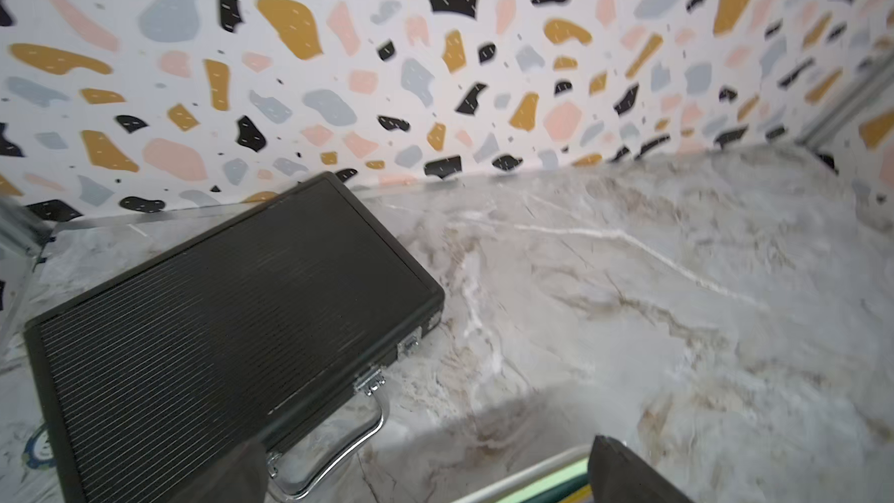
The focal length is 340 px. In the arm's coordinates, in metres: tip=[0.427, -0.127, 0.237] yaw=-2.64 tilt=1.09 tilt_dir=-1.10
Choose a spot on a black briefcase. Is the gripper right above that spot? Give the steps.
Black briefcase: pixel (215, 351)
Going straight down, the gripper lands at: (411, 502)
Error right in the picture ~ -0.161 m
Error up in the picture ~ 0.092 m
Picture right, in the arm's axes = (cos(yaw), sin(yaw)) = (cos(-2.64), sin(-2.64)) = (-0.877, -0.481)
Picture up, in the arm's axes = (-sin(yaw), cos(yaw)) = (0.481, -0.877)
Move = error right * picture right + error up * picture up = -0.161 * (-0.877, -0.481) + 0.092 * (0.481, -0.877) = (0.185, -0.003) m
Goal = tip + move = (0.427, -0.127) + (0.185, -0.003) = (0.612, -0.130) m
Distance to move = sqrt(0.185**2 + (-0.003)**2) = 0.185 m
Lined up (within 0.02 m)? 0.185 >= 0.02, so no
